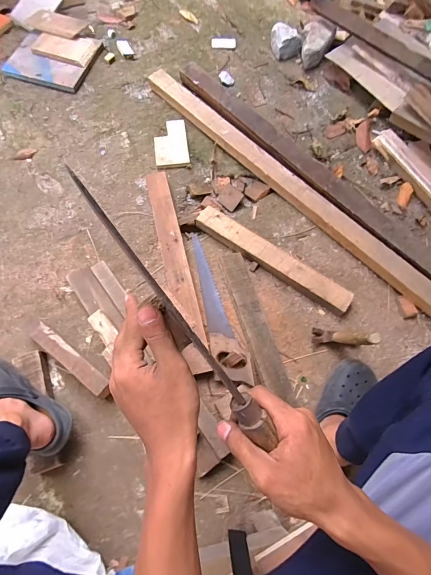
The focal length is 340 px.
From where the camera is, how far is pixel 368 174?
1.042 m

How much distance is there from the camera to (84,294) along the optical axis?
852 millimetres

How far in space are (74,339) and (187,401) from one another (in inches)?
25.24

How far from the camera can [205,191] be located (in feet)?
3.365

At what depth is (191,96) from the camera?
108.1cm

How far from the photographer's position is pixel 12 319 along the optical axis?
0.863m

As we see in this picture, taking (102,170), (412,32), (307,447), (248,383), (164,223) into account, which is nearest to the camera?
(307,447)

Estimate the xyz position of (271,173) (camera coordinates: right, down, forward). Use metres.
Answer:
(0.161, -0.328, 0.988)

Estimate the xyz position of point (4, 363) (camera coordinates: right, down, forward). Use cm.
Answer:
(-46.0, 16.5, 75.2)

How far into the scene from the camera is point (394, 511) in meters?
0.361

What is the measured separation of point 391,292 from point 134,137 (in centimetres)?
88.0

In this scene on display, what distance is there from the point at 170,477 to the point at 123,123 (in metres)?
1.086

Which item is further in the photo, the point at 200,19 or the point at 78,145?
the point at 200,19

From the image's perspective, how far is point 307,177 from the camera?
3.248 feet

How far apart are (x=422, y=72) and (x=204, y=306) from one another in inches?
37.71

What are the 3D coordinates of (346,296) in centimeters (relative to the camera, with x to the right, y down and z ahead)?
(32.6, 2.3, 86.0)

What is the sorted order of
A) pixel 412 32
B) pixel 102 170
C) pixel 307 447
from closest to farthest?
1. pixel 307 447
2. pixel 102 170
3. pixel 412 32

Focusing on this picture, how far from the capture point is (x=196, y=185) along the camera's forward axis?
1.025 metres

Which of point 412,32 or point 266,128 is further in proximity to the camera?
point 412,32

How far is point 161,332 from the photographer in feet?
0.968

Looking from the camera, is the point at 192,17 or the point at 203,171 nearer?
the point at 203,171

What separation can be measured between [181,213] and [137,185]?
0.156 meters

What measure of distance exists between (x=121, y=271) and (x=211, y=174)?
0.409m
